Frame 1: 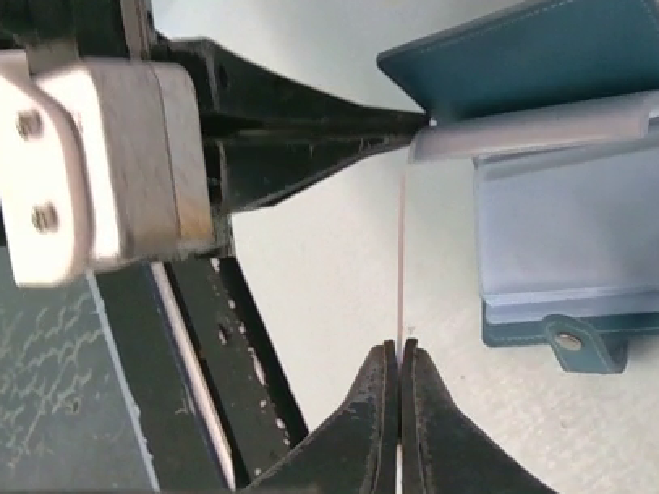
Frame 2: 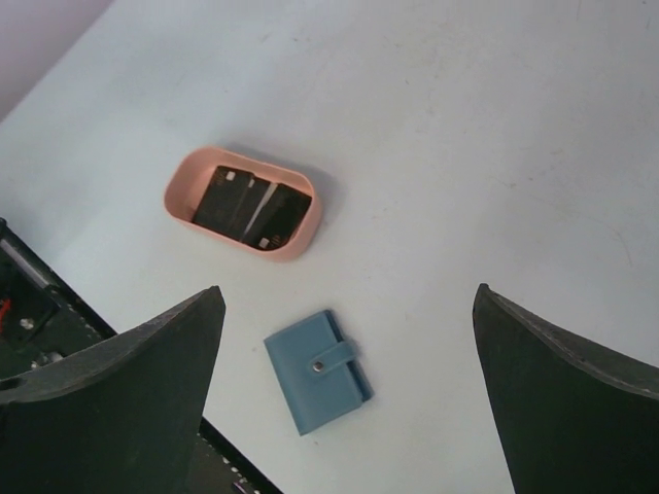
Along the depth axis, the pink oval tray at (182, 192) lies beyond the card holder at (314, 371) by 12.0 centimetres.
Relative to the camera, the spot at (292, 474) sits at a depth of 43.4 centimetres.
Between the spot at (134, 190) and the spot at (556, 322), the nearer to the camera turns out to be the spot at (556, 322).
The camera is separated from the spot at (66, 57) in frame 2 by 75.3 centimetres.
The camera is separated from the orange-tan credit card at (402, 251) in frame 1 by 34.4 centimetres.
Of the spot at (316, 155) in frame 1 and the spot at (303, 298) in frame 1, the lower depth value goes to the spot at (316, 155) in frame 1.
